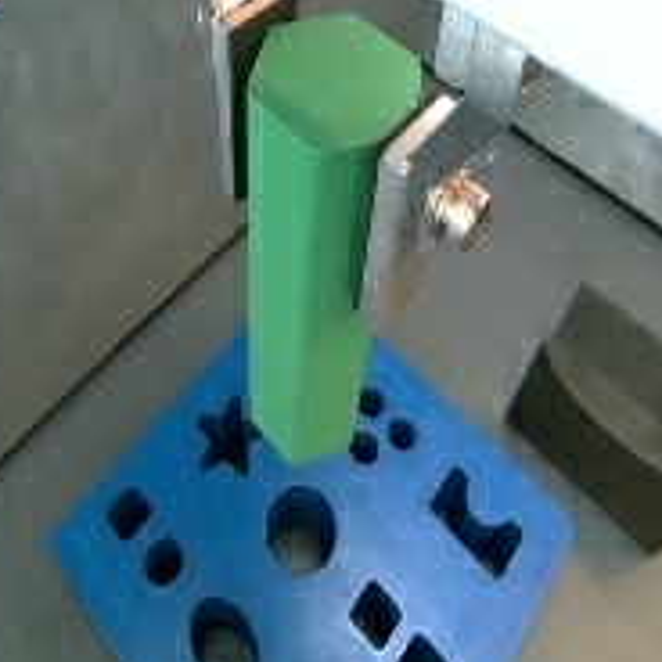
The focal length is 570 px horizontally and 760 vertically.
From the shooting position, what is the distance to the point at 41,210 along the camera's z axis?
0.388 m

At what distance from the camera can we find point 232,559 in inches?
12.71

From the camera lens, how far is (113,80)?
419mm

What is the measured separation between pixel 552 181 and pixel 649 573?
294mm

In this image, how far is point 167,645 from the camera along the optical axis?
297 mm

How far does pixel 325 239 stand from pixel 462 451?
0.265 meters

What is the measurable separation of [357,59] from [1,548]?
1.174ft

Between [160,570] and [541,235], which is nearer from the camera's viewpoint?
[160,570]

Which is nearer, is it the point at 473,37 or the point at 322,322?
the point at 473,37

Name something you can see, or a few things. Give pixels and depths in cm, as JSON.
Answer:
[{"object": "blue block", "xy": [332, 584], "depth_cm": 32.2}]

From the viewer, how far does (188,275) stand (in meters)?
0.468

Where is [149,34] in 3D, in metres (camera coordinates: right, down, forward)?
(-0.144, -0.177, 0.437)

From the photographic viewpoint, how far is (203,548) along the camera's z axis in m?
0.324

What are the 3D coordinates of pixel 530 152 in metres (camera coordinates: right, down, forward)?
(0.202, -0.136, 0.593)

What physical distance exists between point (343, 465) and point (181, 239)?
0.209 metres

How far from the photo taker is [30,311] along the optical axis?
1.268 feet

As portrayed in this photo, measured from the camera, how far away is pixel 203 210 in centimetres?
47.5

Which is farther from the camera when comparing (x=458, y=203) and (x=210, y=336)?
(x=210, y=336)
